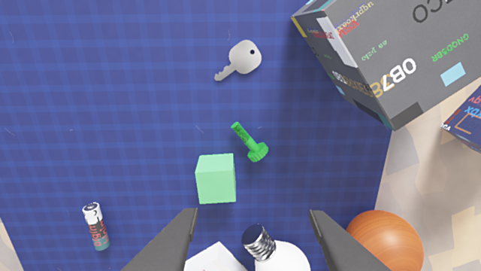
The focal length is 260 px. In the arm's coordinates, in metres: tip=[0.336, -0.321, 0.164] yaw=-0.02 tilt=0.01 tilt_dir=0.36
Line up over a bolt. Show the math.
Bolt: pixel (255, 149)
Where the gripper would land: (246, 142)
Offset right in the picture ≈ 0.008 m
Offset up in the picture ≈ -0.006 m
Picture right, in the arm's axes = (cos(yaw), sin(yaw)) = (cos(-0.02), sin(-0.02)) = (1.000, -0.020)
Picture up, in the arm's axes = (-sin(yaw), cos(yaw)) = (0.020, 1.000)
Move = offset right × picture right + offset up × picture up = 0.008 × (1.000, -0.020) + (-0.006) × (0.020, 1.000) = (0.008, -0.006) m
Target = tip + move = (0.336, -0.321) + (0.008, -0.006) = (0.344, -0.327) m
Distance to move = √(0.008² + (-0.006)²) = 0.010 m
Lined up before the move (within 0.02 m)? 0.010 < 0.02, so yes
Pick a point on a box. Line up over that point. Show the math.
Box: pixel (394, 51)
Where the gripper would land: (246, 142)
Offset right in the picture ≈ 0.072 m
Offset up in the picture ≈ 0.083 m
Picture right, in the arm's axes = (cos(yaw), sin(yaw)) = (cos(-0.02), sin(-0.02)) = (1.000, -0.020)
Picture up, in the arm's axes = (-sin(yaw), cos(yaw)) = (0.020, 1.000)
Move = offset right × picture right + offset up × picture up = 0.072 × (1.000, -0.020) + 0.083 × (0.020, 1.000) = (0.074, 0.082) m
Target = tip + move = (0.336, -0.321) + (0.074, 0.082) = (0.410, -0.239) m
Distance to move = √(0.074² + 0.082²) = 0.110 m
Lined up before the move (within 0.02 m)? 0.110 ≥ 0.02, so no
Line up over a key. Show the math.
Key: pixel (241, 59)
Where the gripper would land: (246, 142)
Offset right in the picture ≈ -0.006 m
Offset up in the picture ≈ 0.069 m
Picture right, in the arm's axes = (cos(yaw), sin(yaw)) = (cos(-0.02), sin(-0.02)) = (1.000, -0.020)
Picture up, in the arm's axes = (-sin(yaw), cos(yaw)) = (0.020, 1.000)
Move = offset right × picture right + offset up × picture up = -0.006 × (1.000, -0.020) + 0.069 × (0.020, 1.000) = (-0.005, 0.069) m
Target = tip + move = (0.336, -0.321) + (-0.005, 0.069) = (0.331, -0.252) m
Distance to move = √((-0.005)² + 0.069²) = 0.069 m
Lined up before the move (within 0.02 m)? 0.069 ≥ 0.02, so no
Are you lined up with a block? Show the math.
Block: pixel (216, 178)
Where the gripper would land: (246, 142)
Offset right in the picture ≈ -0.025 m
Offset up in the picture ≈ -0.026 m
Picture right, in the arm's axes = (cos(yaw), sin(yaw)) = (cos(-0.02), sin(-0.02)) = (1.000, -0.020)
Picture up, in the arm's axes = (-sin(yaw), cos(yaw)) = (0.020, 1.000)
Move = offset right × picture right + offset up × picture up = -0.025 × (1.000, -0.020) + (-0.026) × (0.020, 1.000) = (-0.026, -0.025) m
Target = tip + move = (0.336, -0.321) + (-0.026, -0.025) = (0.310, -0.346) m
Distance to move = √((-0.026)² + (-0.025)²) = 0.036 m
Lined up (within 0.02 m)? 0.036 ≥ 0.02, so no
